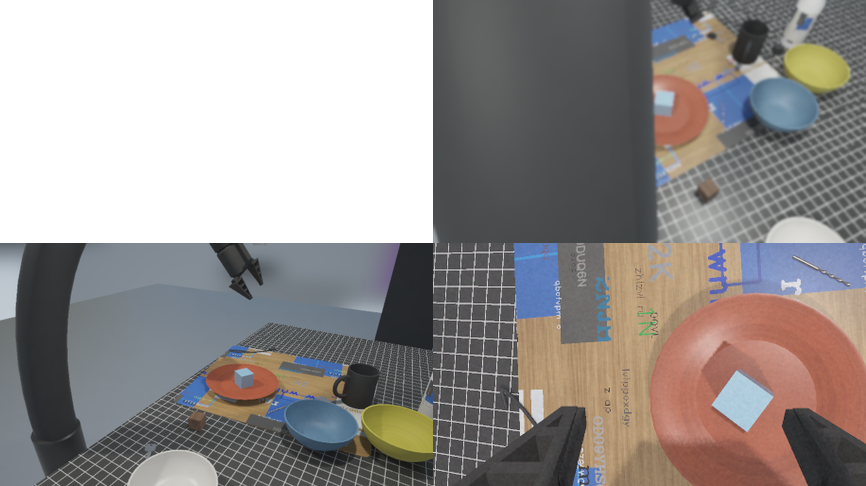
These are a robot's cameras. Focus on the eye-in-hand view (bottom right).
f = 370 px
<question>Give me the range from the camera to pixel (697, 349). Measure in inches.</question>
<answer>13.8 inches</answer>
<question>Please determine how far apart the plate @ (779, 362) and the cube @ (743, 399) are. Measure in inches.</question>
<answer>2.2 inches</answer>
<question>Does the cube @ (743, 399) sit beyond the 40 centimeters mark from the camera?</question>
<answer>No</answer>
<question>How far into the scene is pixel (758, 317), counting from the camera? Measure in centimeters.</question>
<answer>32.8 centimeters</answer>
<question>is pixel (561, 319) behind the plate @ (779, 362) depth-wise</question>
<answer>Yes</answer>
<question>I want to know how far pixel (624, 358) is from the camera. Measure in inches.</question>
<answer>15.2 inches</answer>
